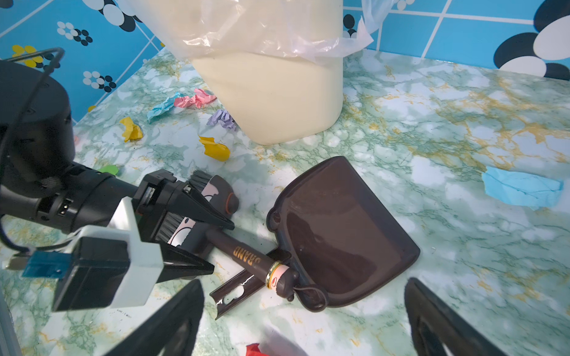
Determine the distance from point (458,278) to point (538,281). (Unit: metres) 0.071 metres
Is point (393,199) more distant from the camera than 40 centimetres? No
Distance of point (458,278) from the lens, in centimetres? 20.9 centimetres
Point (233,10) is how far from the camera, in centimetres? 15.9 centimetres
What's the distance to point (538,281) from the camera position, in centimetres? 18.7 centimetres
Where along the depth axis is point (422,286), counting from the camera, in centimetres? 7.5 centimetres
